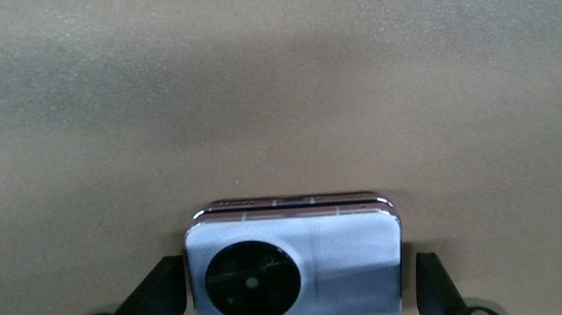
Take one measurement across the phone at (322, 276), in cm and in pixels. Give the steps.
Physical size: about 7.0 cm
Opposite edges: (190, 276), (400, 276)
Size in pixels = 400 - 190 = 210 px
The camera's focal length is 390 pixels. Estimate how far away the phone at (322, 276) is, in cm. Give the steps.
Depth = focal length * physical size / size in pixels = 390 * 7.0 / 210 = 13.0 cm
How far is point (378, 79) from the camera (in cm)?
13.1
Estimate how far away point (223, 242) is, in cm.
12.9
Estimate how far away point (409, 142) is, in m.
0.137
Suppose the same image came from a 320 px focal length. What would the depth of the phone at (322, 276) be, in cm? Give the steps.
Depth = focal length * physical size / size in pixels = 320 * 7.0 / 210 = 10.7 cm
